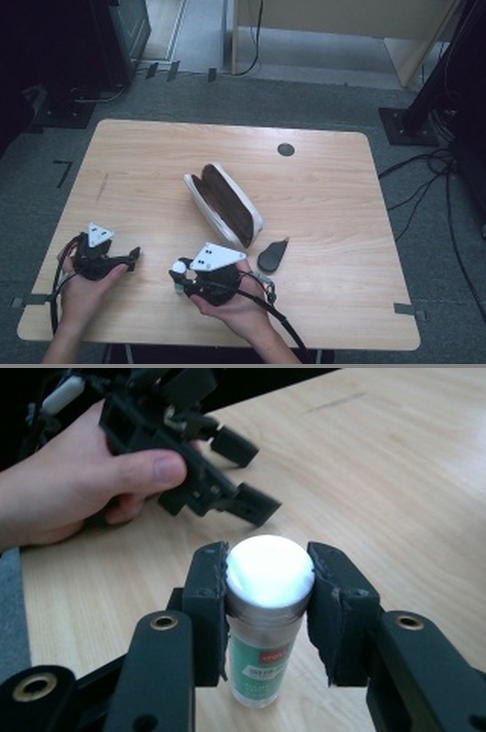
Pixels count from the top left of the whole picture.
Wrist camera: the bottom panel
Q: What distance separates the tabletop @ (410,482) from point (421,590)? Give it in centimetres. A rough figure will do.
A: Approximately 11cm.
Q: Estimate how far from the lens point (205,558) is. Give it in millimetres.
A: Approximately 94mm.
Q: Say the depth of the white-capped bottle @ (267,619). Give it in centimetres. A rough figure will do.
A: Approximately 9cm.
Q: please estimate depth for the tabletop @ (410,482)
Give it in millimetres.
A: Approximately 276mm.
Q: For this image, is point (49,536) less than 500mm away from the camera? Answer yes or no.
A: Yes.
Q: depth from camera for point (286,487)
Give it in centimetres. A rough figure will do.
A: Approximately 29cm.
